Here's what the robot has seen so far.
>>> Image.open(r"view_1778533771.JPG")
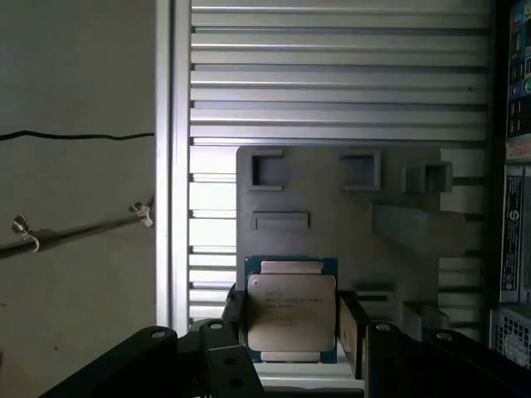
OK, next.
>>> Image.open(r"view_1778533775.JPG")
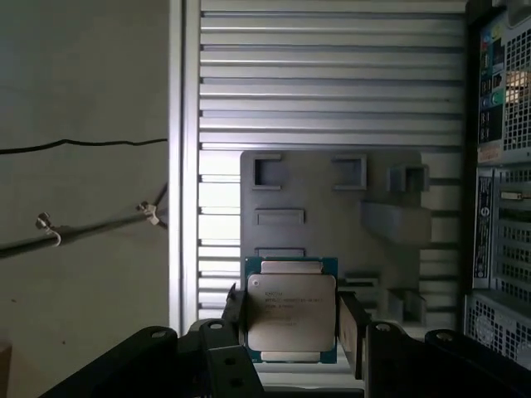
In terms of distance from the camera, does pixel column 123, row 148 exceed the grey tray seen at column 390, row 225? Yes.
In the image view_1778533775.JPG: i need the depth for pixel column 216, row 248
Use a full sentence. The distance from the camera to pixel column 216, row 248 is 40.6 centimetres.
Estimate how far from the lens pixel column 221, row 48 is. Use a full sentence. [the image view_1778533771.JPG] Pixel column 221, row 48 is at a depth of 35.1 centimetres.
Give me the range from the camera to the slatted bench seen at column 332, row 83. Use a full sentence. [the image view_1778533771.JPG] Along the camera's viewing axis, the slatted bench seen at column 332, row 83 is 35.0 centimetres out.
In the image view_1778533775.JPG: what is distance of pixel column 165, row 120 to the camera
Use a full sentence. Pixel column 165, row 120 sits 122.0 centimetres from the camera.
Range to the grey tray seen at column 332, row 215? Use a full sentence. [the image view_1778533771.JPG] From where the picture was taken, the grey tray seen at column 332, row 215 is about 35.0 centimetres away.
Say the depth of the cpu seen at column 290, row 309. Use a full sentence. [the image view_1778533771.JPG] Seen from the camera, the cpu seen at column 290, row 309 lies at a depth of 15.7 centimetres.
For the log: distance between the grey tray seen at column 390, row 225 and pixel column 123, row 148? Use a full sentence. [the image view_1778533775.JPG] The direct distance between the grey tray seen at column 390, row 225 and pixel column 123, row 148 works out to 116.8 centimetres.
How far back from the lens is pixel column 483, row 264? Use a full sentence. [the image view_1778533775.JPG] The camera is separated from pixel column 483, row 264 by 38.0 centimetres.
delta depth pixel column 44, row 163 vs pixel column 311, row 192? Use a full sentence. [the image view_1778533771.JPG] The depth gap between pixel column 311, row 192 and the farther pixel column 44, row 163 is 84.0 centimetres.
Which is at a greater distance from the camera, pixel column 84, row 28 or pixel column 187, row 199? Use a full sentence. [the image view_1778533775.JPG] Given pixel column 84, row 28 and pixel column 187, row 199, the farther one from the lens is pixel column 84, row 28.
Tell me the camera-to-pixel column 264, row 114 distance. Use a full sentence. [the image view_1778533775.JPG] The camera is separated from pixel column 264, row 114 by 39.9 centimetres.
